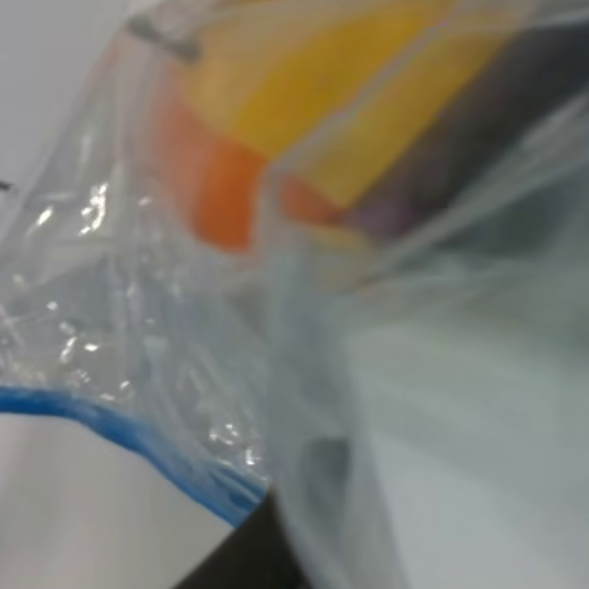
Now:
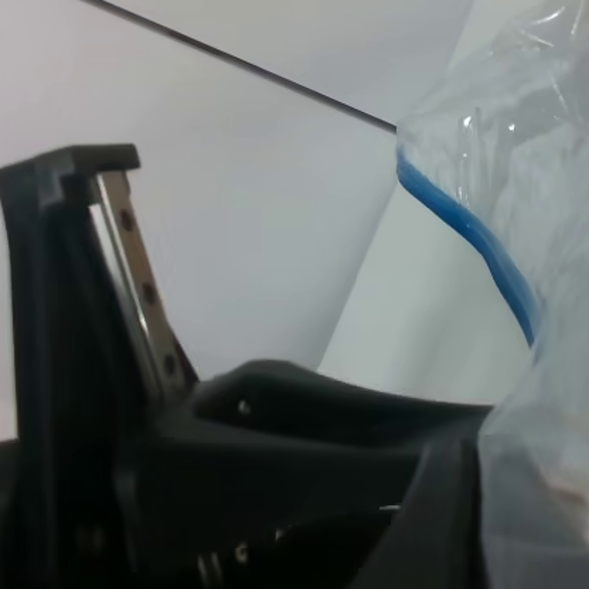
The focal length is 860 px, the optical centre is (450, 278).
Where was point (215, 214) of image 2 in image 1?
out of view
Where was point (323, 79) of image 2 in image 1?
out of view
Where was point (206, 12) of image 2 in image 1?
out of view
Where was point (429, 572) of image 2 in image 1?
on the gripper
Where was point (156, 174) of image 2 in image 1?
out of view
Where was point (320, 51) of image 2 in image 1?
out of view
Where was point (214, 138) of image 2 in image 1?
out of view
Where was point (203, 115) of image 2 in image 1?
out of view
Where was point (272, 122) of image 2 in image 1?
out of view
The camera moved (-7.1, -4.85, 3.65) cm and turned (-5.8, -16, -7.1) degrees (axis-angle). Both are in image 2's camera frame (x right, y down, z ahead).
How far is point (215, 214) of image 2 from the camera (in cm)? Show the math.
Same point in image 1: out of view, so can't triangulate
Depth: about 73.7 cm
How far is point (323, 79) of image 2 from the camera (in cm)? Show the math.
Same point in image 1: out of view, so can't triangulate
Depth: about 70.2 cm
